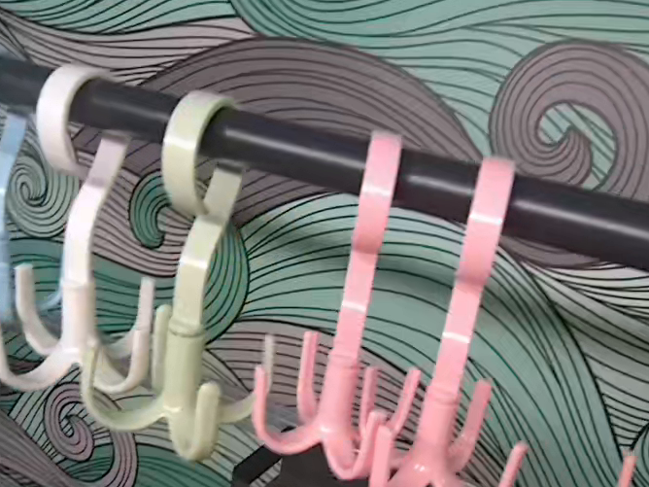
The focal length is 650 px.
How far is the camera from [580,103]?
574 millimetres

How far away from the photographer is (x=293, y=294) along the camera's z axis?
71.1 cm

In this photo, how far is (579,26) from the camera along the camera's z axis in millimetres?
570

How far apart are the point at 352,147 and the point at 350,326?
0.06 metres

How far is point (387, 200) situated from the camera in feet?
0.69

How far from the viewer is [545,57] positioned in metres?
0.58

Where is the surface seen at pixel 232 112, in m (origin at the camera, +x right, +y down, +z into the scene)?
(-0.033, -0.042, 0.247)

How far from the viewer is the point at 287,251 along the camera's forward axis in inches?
27.92

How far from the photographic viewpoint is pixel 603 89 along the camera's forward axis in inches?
22.30

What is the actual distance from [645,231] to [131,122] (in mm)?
183

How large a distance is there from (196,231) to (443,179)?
0.10 meters

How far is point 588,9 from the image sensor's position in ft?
1.86

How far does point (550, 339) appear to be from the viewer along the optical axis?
60.0cm

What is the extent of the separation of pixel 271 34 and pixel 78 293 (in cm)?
45.0

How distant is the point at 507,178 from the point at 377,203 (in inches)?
1.57

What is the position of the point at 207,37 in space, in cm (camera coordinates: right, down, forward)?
(-11.9, -18.9, 71.5)

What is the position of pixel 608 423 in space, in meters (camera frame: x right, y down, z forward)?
(0.263, 0.156, 0.583)
